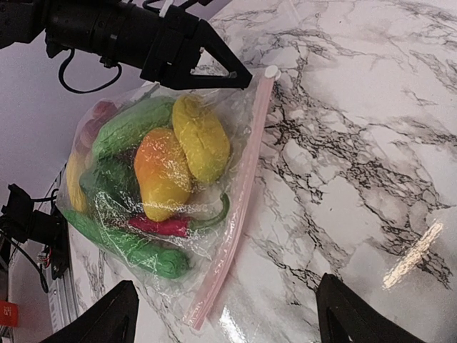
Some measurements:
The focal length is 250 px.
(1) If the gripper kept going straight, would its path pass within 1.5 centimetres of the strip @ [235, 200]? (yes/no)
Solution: no
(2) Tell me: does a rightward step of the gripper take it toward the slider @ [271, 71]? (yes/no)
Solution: yes
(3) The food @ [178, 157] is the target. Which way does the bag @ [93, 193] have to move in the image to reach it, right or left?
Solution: right
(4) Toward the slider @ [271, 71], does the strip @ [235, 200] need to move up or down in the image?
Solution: up
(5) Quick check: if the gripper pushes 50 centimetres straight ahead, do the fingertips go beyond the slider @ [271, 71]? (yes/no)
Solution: yes
